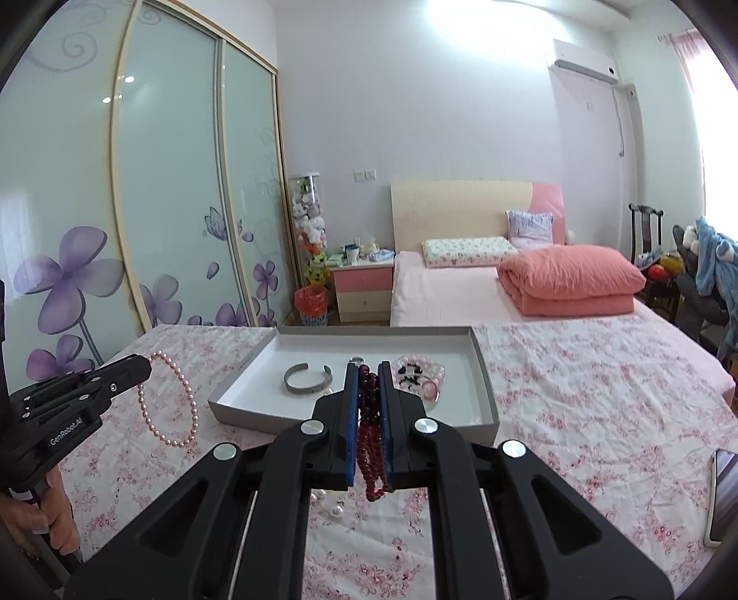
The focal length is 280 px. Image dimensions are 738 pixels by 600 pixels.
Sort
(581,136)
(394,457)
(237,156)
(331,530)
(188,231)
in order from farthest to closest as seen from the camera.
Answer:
(581,136)
(237,156)
(188,231)
(331,530)
(394,457)

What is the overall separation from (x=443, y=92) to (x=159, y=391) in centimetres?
253.3

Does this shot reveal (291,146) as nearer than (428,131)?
No

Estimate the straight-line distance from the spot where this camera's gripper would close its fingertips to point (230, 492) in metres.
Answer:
0.088

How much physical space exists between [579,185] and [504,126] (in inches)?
34.56

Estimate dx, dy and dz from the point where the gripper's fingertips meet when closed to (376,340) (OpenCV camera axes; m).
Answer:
(0.011, 0.027, 0.316)

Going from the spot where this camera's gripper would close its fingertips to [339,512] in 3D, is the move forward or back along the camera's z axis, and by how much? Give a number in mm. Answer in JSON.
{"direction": "forward", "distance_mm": 64}

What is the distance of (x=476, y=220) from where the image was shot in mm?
2090

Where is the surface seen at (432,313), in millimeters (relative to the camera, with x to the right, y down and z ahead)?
(288, 61, 1254)

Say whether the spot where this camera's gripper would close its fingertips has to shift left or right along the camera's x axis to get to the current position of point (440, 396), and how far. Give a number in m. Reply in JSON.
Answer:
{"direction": "right", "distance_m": 0.087}

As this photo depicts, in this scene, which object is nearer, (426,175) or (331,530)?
(331,530)

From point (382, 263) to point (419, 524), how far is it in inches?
75.77

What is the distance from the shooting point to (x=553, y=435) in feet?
0.759

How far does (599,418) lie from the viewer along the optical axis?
22.8cm

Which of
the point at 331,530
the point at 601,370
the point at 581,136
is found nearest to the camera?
the point at 331,530

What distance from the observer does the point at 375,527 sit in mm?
178

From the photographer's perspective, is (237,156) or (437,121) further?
(437,121)

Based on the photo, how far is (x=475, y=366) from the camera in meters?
0.359

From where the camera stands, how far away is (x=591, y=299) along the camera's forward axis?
3.214ft

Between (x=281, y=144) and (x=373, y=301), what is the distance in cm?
154.9

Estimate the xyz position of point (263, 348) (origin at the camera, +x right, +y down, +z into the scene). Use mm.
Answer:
(-170, 78, 434)

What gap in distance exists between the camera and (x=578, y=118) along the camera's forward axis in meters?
1.658

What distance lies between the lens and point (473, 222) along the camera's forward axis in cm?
210.0

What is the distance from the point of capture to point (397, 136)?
201.1cm

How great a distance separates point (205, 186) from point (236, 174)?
31.9cm

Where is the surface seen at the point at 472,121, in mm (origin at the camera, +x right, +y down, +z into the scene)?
(847, -1449, 1875)

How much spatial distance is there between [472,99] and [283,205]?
6.007 feet
